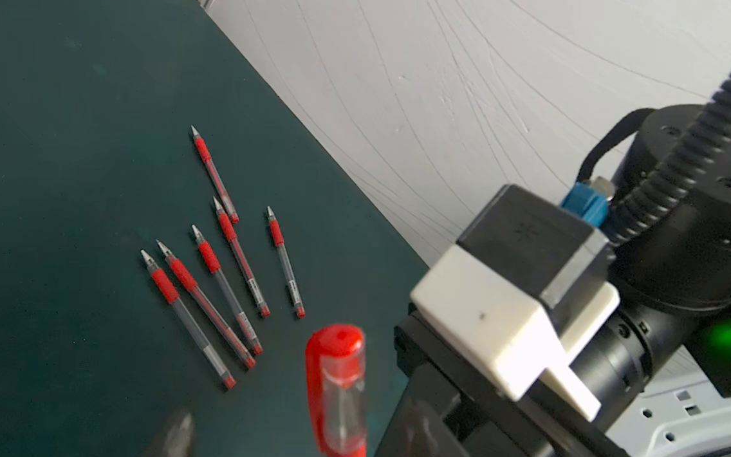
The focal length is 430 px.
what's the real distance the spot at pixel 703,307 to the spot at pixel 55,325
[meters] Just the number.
0.364
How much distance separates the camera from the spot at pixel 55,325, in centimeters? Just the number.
28.0
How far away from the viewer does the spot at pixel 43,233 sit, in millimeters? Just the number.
307
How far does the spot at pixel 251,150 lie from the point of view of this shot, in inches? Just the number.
21.9
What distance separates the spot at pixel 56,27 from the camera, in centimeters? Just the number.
43.7
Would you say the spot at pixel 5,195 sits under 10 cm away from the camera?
no
